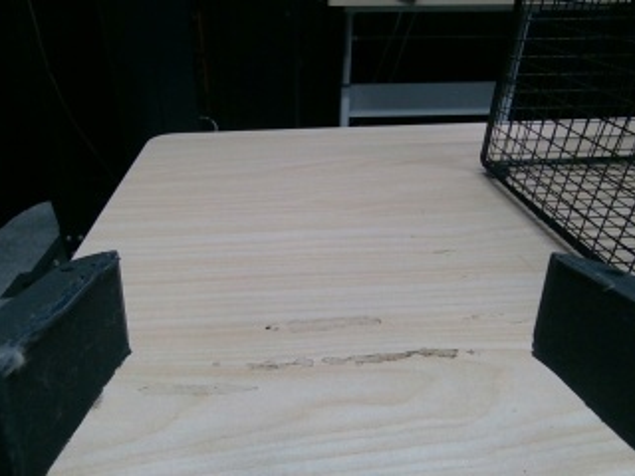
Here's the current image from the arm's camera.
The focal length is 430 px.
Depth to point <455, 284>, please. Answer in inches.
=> 9.7 inches from the camera.
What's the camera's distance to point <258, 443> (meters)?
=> Around 0.159 meters.
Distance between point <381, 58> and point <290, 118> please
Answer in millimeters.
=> It's about 518 millimeters.
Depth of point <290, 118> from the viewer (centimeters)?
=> Roughly 205.6 centimeters from the viewpoint.
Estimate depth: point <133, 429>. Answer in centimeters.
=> About 16.2 centimeters from the camera.
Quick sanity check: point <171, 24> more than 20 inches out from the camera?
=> Yes
